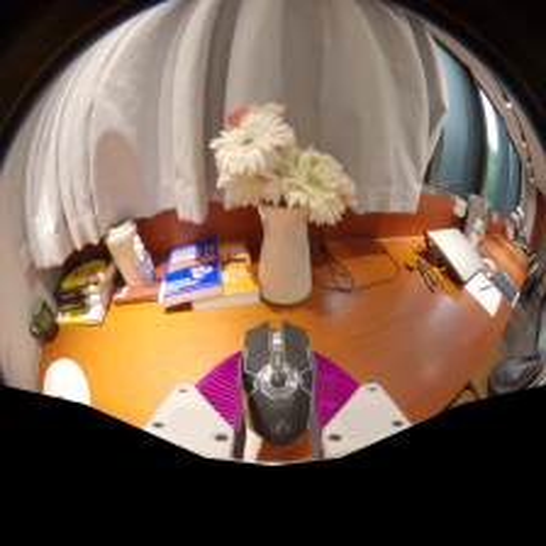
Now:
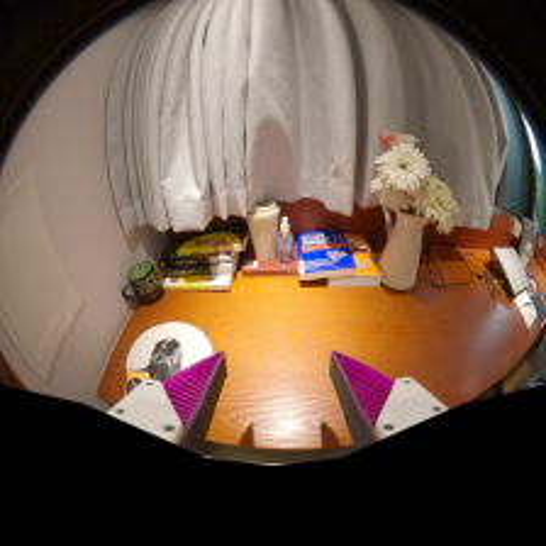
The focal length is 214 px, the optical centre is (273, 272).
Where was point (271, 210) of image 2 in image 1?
[124, 231]
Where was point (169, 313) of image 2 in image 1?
[61, 350]
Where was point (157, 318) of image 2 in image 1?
[54, 355]
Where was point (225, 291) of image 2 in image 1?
[98, 324]
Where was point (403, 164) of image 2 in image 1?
[249, 139]
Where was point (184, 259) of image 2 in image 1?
[66, 293]
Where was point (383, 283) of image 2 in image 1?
[264, 299]
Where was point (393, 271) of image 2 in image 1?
[273, 282]
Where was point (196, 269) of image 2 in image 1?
[75, 302]
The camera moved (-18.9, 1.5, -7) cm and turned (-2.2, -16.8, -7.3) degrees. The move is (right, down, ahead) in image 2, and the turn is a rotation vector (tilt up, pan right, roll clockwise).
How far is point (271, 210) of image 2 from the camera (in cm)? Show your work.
Match in image 1: (124, 231)
Lens distortion: too large to triangulate
Estimated depth ≈ 53.1 cm
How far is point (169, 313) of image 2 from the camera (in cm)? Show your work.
Match in image 1: (61, 350)
Lens distortion: too large to triangulate
Estimated depth ≈ 51.7 cm
